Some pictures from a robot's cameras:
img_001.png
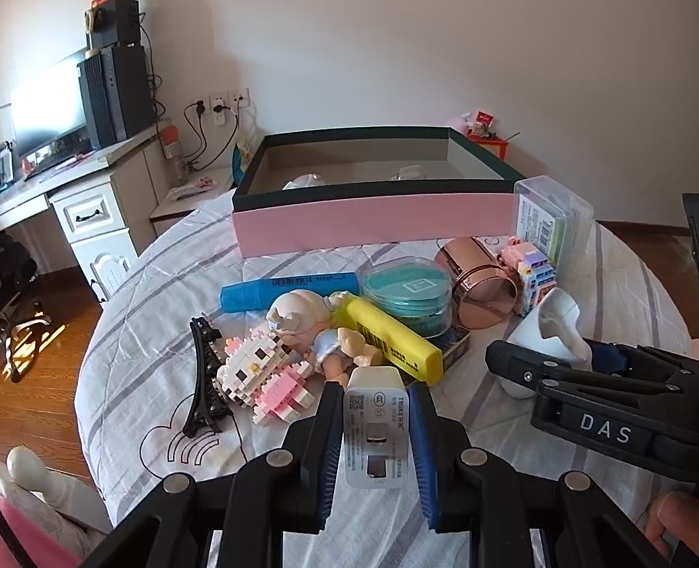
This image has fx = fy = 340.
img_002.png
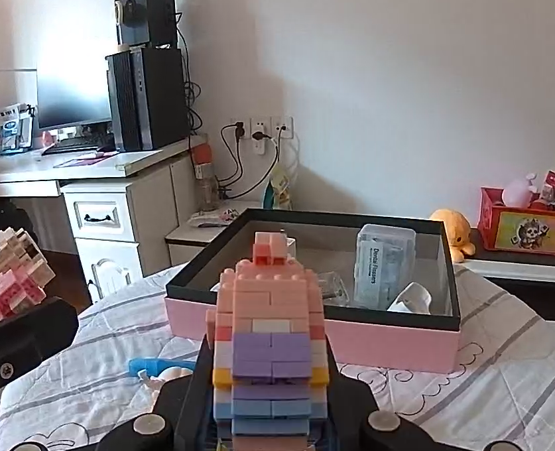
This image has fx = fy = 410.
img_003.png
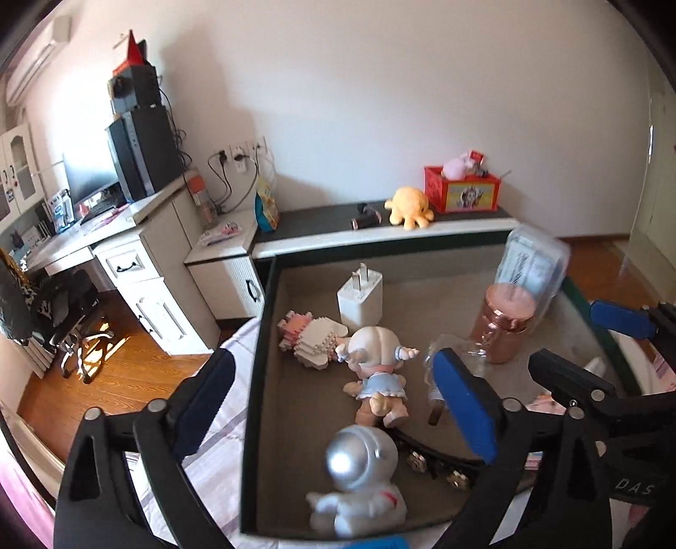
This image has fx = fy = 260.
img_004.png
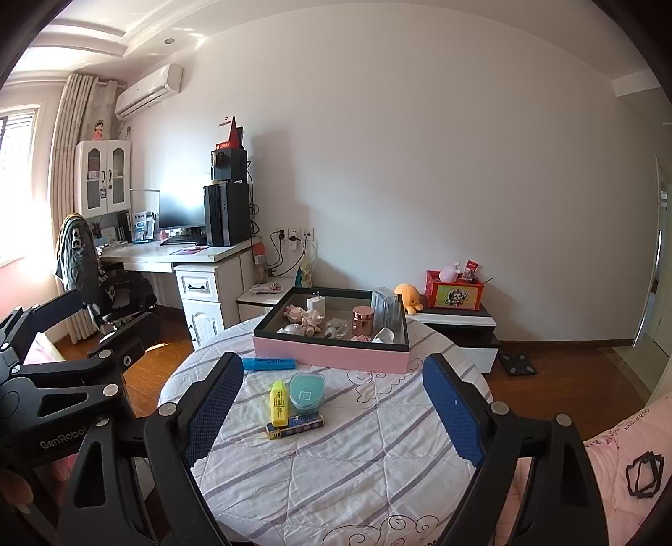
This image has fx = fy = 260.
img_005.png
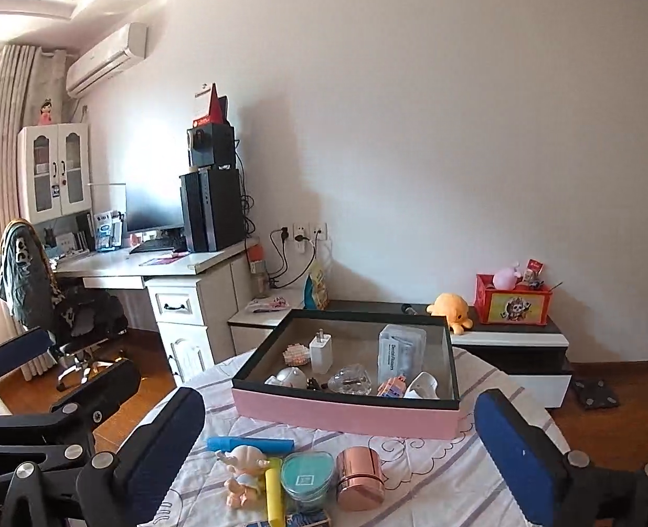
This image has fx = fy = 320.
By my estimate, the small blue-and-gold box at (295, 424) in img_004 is 31 cm from the camera.
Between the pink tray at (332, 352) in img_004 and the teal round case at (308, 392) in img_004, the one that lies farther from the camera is the pink tray.
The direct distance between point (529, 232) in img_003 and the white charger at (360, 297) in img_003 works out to 16 cm.
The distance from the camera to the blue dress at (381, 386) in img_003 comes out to 16 cm.
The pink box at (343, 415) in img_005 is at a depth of 35 cm.
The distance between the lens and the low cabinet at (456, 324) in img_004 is 124 cm.
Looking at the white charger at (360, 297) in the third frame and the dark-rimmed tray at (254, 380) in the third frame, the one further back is the white charger.
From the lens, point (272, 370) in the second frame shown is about 8 cm away.
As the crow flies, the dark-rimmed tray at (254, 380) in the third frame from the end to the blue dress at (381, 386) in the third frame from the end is 8 cm.
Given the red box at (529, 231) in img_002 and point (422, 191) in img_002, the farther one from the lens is point (422, 191) in img_002.
